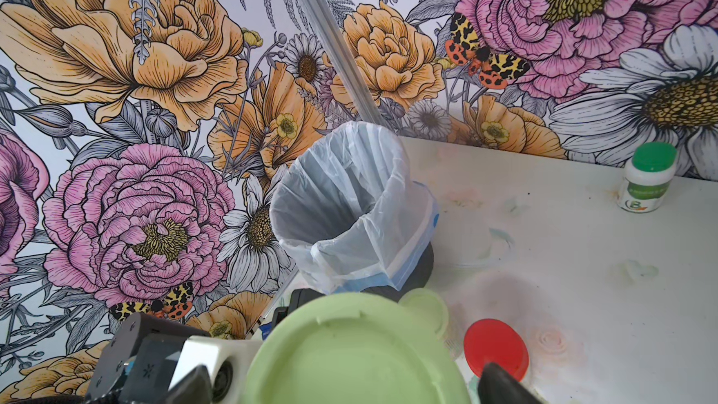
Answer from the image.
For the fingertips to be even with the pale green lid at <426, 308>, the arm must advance 237mm.
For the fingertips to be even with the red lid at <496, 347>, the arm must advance 172mm.
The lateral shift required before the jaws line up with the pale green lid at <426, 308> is 115mm to the right.
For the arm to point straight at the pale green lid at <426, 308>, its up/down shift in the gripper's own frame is 194mm down.
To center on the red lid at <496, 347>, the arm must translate right.
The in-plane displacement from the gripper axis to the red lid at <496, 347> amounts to 182mm to the right and 191mm down.
